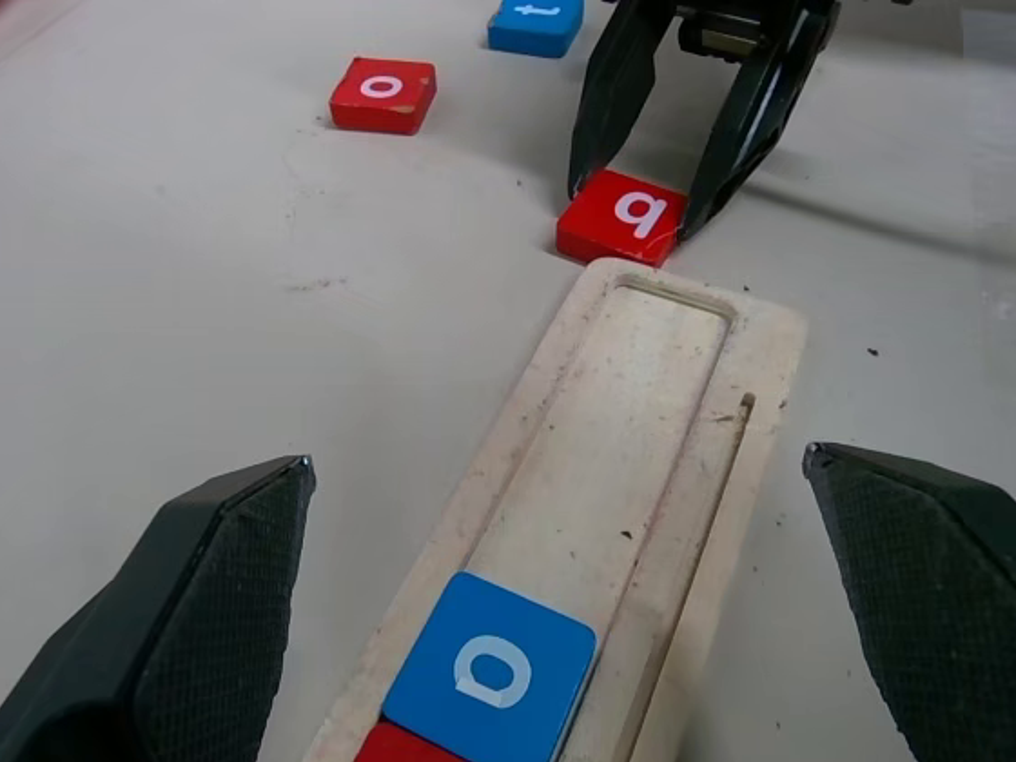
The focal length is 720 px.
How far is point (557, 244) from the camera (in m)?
0.206
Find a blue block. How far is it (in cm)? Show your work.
Position in the image: (492, 675)
Edge pixels: (417, 639), (570, 715)
Size in pixels = √((570 - 417)² + (715 - 639)²) = 171 px
Physical size ≈ 3.1 cm
Depth = focal length × physical size / size in pixels = 720 × 3.1 / 171 = 13.1 cm
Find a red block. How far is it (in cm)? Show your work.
Position in the image: (383, 95)
Edge pixels: (335, 91), (431, 99)
Size in pixels = √((431 - 335)² + (99 - 91)²) = 96 px
Physical size ≈ 3.3 cm
Depth = focal length × physical size / size in pixels = 720 × 3.3 / 96 = 24.8 cm
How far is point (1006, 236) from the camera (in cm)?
20.7
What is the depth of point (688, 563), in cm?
15.1
